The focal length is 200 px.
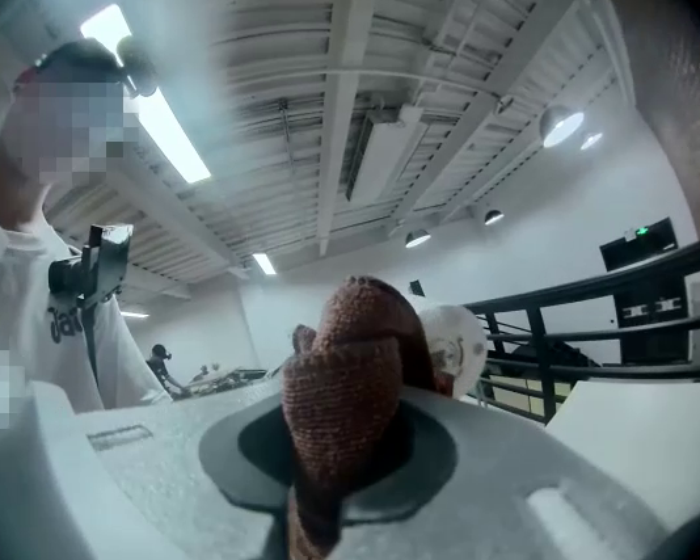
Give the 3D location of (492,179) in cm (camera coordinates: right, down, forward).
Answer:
(314.0, -216.7, 360.5)

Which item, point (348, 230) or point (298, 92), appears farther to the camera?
point (348, 230)

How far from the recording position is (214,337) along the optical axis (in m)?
4.039

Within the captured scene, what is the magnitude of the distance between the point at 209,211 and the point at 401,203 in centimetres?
361.8

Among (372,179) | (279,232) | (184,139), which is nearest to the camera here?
(184,139)

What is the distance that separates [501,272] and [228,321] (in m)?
7.764

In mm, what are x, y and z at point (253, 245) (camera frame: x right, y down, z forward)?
(-1925, -684, 3681)

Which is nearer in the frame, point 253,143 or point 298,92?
point 298,92

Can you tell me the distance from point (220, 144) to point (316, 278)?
3.519 meters

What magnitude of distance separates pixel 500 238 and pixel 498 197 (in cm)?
124.3

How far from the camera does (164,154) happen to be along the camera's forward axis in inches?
30.12

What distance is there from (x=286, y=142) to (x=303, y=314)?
358.6 cm

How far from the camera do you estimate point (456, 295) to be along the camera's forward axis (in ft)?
16.773

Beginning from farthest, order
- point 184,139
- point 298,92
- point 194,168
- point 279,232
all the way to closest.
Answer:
point 279,232, point 298,92, point 194,168, point 184,139

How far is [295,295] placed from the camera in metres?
4.544

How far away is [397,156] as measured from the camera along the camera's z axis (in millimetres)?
2069

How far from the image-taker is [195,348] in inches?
153.60

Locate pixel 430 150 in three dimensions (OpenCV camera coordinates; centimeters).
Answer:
(125.4, -195.5, 261.5)

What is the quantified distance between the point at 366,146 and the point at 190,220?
2232 millimetres

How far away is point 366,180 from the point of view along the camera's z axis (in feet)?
7.822

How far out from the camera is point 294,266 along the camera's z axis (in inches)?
182.36

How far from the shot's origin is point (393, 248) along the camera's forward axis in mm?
5087

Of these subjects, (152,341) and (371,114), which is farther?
(152,341)
